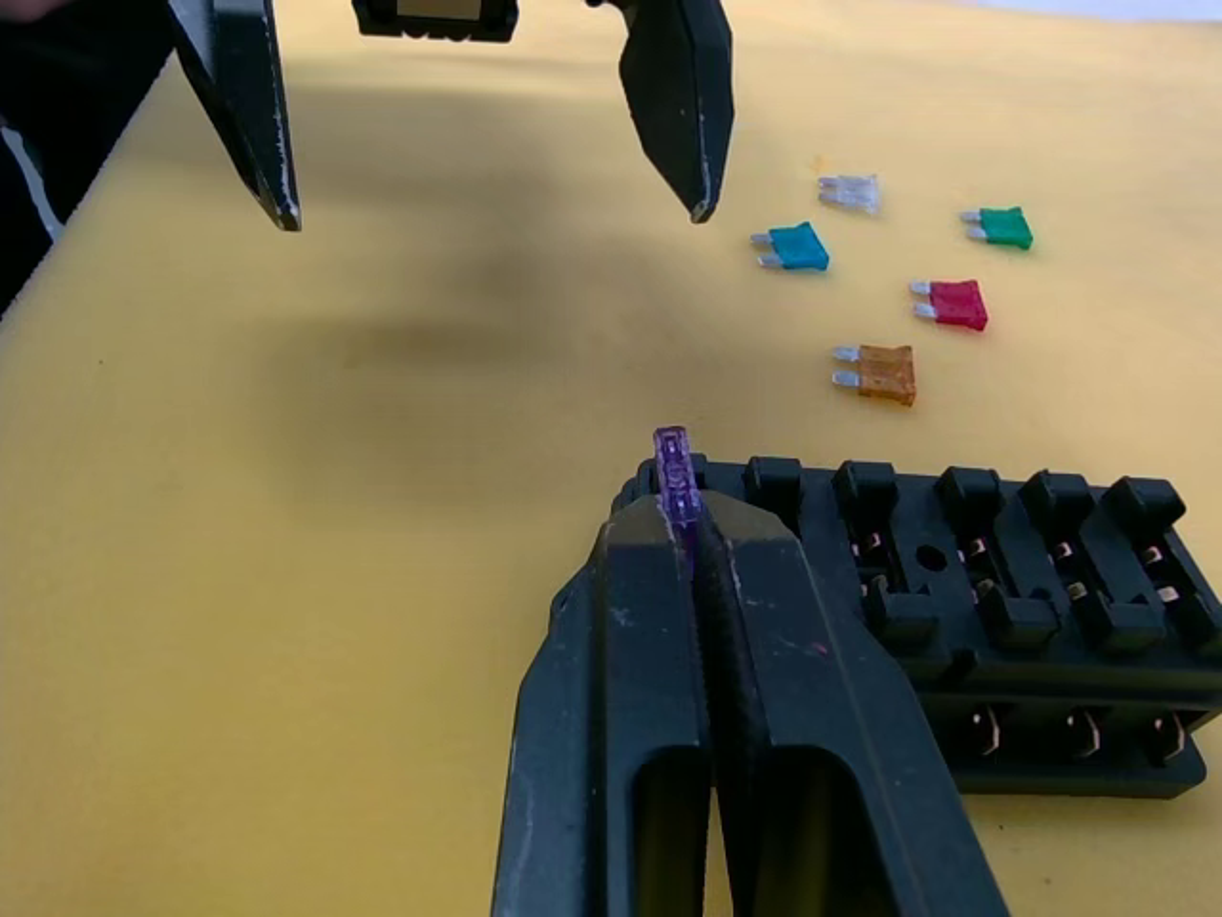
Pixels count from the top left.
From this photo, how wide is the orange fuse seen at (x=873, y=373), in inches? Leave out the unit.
0.7
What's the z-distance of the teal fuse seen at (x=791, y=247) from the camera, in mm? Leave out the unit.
196
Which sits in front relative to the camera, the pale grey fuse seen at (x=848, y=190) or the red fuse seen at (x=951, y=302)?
red fuse
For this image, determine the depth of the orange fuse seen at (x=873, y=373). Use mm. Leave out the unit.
168
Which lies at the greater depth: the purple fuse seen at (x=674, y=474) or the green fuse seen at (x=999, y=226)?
green fuse
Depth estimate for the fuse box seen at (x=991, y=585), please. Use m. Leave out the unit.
0.110
